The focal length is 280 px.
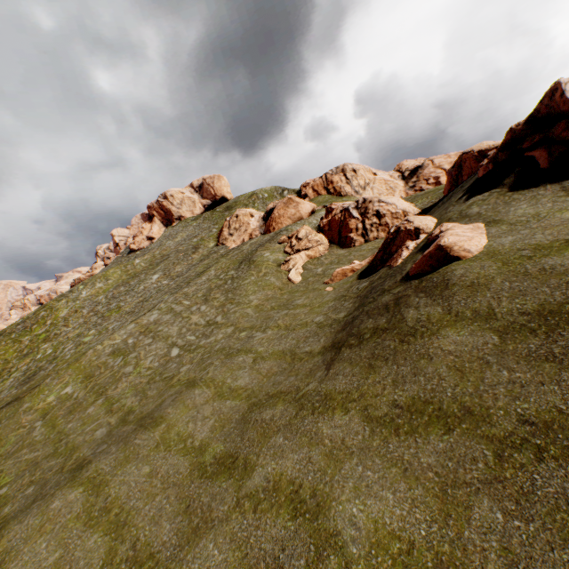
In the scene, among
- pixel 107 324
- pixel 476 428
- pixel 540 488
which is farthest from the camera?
pixel 107 324

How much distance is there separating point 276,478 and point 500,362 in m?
7.17

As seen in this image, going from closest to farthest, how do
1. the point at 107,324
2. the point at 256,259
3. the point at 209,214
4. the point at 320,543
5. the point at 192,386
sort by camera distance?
1. the point at 320,543
2. the point at 192,386
3. the point at 256,259
4. the point at 107,324
5. the point at 209,214

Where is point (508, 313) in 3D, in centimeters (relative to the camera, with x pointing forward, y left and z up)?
(880, -695, -89)

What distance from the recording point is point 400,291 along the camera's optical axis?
13031 millimetres

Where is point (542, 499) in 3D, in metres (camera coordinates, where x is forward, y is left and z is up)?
(5.29, -4.81, -3.99)

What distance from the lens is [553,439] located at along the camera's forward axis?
5.90 m

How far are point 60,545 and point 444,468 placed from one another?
12.3 m

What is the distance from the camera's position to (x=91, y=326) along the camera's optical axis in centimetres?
4319

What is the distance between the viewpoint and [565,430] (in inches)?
232

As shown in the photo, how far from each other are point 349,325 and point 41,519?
14.4 meters

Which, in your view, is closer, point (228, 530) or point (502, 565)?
point (502, 565)

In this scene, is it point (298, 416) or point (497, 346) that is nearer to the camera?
point (497, 346)

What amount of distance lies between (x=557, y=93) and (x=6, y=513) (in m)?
33.9

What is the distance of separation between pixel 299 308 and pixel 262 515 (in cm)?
1535

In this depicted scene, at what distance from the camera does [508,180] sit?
52.5 ft

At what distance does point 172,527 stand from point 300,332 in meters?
10.9

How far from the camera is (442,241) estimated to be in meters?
12.6

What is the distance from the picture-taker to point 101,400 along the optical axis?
818 inches

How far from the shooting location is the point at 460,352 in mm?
8703

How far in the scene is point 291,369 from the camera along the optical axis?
13930mm

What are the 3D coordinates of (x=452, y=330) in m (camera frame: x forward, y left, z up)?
(9.46, -5.60, -1.52)
